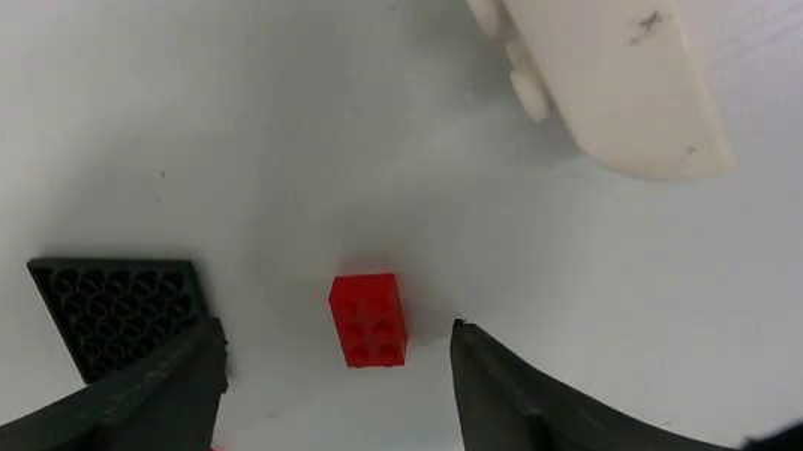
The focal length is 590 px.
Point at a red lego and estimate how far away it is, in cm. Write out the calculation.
Location: (369, 319)
Edges: (334, 322), (404, 319)
Apparent size = √((404 − 334)² + (322 − 319)²) = 70 px
Physical size ≈ 1.8 cm
Distance from the camera = focal length × physical size / apparent size = 590 × 1.8 / 70 = 15.2 cm
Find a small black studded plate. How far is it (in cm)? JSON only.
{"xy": [117, 315], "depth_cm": 16.8}
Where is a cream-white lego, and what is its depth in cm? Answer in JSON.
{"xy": [597, 30], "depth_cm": 8.0}
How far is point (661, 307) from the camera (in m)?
0.142
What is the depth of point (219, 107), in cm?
13.0
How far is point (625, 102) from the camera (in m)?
0.086
